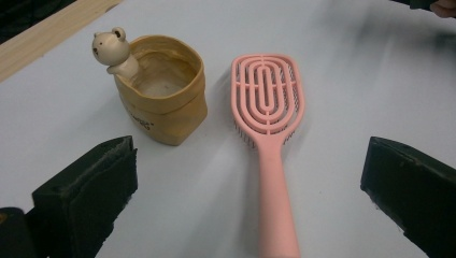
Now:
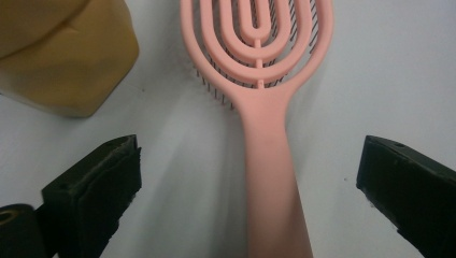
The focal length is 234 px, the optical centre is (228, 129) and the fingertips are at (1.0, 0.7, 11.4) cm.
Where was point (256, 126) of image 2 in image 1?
[264, 152]
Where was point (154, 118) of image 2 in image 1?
[209, 150]
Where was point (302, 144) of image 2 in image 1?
[293, 170]
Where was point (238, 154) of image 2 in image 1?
[255, 173]
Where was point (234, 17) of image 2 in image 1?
[256, 101]
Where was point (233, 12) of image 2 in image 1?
[256, 99]
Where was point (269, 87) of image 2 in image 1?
[273, 134]
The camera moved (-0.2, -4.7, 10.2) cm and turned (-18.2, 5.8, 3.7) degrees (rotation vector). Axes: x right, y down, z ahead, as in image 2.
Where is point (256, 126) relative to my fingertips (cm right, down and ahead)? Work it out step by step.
Match in image 1: (264, 152)
Lens distortion: small
With the camera's turn undone = (264, 152) rotated by (18.2, -5.8, -3.7) degrees = (239, 75)
Shift in y = 75 - 126 = -51 px
Pixels from centre = 75 - 129 = -54 px
Depth = (focal length × move down - pixels from centre × move ahead) / shift = (234 × (-4.7) - (-54) × 10.2) / (-51) = (-1099.8 - (-550.8)) / (-51) = -549 / (-51) = 10.8 cm
Right of the camera = (x - centre x) × depth / focal length = (256 - 228) × 10.8 / 234 = 1.3 cm
Down from the camera = (y - centre y) × depth / focal length = (126 - 129) × 10.8 / 234 = -0.1 cm
Offset = (right, down, depth) - fingertips = (1.3, -0.1, 10.8) - (1.0, 0.7, 11.4) = (0.3, -0.8, -0.6) cm
Would the fingertips close on that exact spot? yes
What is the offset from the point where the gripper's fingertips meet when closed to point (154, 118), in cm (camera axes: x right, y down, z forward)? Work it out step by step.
Match in image 1: (209, 150)
Lens distortion: small
With the camera's turn undone = (209, 150) rotated by (18.2, -5.8, -3.7) degrees = (183, 76)
Shift in y = 76 - 118 = -42 px
Pixels from centre = 76 - 129 = -53 px
Depth = (focal length × move down - pixels from centre × move ahead) / shift = (234 × (-4.7) - (-53) × 10.2) / (-42) = (-1099.8 - (-540.6)) / (-42) = -559.2 / (-42) = 13.3 cm
Right of the camera = (x - centre x) × depth / focal length = (154 - 228) × 13.3 / 234 = -4.2 cm
Down from the camera = (y - centre y) × depth / focal length = (118 - 129) × 13.3 / 234 = -0.6 cm
Offset = (right, down, depth) - fingertips = (-4.2, -0.6, 13.3) - (1.0, 0.7, 11.4) = (-5.2, -1.3, 1.9) cm
Would the fingertips close on that exact spot? no
